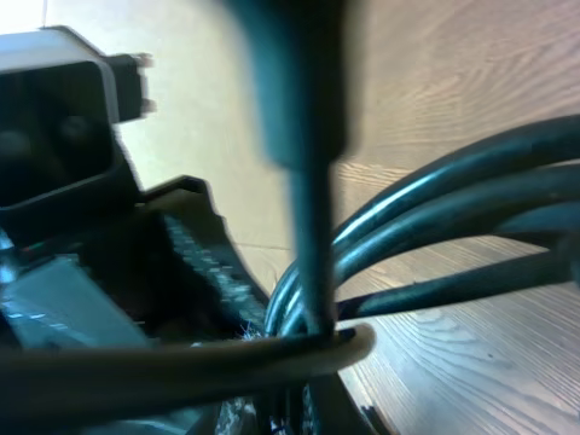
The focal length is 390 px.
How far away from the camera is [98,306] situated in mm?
113

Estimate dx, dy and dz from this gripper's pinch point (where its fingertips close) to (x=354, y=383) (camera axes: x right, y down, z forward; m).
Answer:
(0.111, 0.254, 0.584)

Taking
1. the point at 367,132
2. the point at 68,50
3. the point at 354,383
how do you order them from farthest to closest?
1. the point at 367,132
2. the point at 354,383
3. the point at 68,50

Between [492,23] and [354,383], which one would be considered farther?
[354,383]

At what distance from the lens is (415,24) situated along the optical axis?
2.011 feet

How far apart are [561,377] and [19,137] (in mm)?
370

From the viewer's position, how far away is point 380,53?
751 mm

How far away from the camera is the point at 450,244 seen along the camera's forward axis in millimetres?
458

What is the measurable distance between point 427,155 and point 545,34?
8.02 inches

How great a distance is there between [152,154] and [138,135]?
0.049 metres

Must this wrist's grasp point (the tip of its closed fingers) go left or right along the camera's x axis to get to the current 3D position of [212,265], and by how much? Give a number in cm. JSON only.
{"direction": "left", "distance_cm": 2.9}

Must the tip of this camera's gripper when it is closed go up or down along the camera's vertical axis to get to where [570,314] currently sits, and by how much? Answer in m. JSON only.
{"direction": "down", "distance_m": 0.040}

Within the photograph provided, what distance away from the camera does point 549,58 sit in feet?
1.128

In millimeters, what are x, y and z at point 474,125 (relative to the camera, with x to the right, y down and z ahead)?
(208, -104, 437)

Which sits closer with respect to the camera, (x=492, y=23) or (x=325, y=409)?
(x=325, y=409)

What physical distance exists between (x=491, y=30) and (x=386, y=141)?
26.4 cm

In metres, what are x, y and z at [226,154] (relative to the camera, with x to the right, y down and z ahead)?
(-0.147, -0.148, 0.918)

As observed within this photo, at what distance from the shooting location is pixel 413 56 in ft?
1.981

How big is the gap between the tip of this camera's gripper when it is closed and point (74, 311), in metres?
0.065

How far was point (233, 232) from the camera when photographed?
3.121ft

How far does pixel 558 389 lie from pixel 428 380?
18.5 centimetres

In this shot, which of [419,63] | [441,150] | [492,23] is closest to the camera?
[492,23]

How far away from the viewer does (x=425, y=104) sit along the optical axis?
21.71 inches

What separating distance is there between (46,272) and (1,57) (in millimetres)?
61

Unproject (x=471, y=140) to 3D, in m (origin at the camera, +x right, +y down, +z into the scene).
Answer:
(0.206, -0.087, 0.438)

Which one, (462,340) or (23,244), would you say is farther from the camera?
(462,340)

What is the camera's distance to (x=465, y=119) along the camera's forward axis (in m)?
0.454
